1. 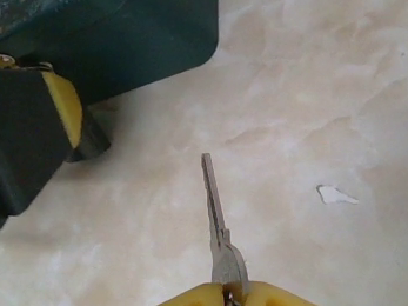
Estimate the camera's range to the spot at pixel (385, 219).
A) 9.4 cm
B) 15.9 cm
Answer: B
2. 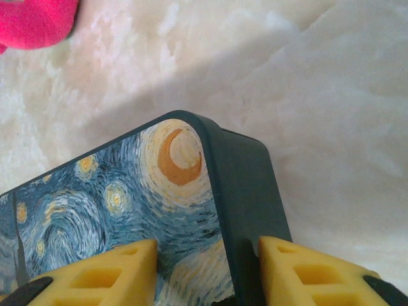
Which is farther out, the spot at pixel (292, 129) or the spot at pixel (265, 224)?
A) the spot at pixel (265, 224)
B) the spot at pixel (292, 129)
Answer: B
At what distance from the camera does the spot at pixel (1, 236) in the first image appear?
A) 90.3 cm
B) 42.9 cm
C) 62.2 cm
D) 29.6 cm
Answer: D
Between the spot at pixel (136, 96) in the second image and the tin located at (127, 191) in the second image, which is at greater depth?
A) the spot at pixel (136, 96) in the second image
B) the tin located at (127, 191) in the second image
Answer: A
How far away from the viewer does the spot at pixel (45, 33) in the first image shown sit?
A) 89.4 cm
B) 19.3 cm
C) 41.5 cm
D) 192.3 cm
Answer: B
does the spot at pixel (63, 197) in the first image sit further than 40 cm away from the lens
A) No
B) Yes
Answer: A
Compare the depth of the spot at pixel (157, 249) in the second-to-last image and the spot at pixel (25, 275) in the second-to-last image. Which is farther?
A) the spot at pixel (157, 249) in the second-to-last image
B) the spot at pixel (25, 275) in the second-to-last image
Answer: B
